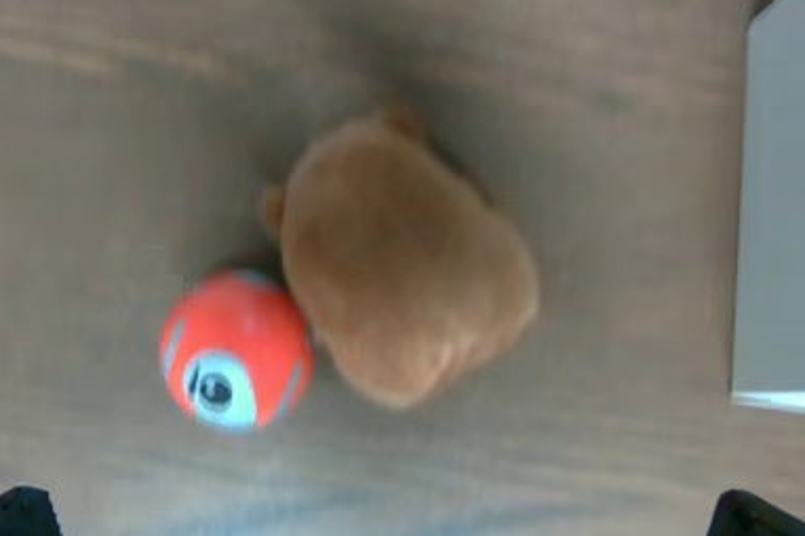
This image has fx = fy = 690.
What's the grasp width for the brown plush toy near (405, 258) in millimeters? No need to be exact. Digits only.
74
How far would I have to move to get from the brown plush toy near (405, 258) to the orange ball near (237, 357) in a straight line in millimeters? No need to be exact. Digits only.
70
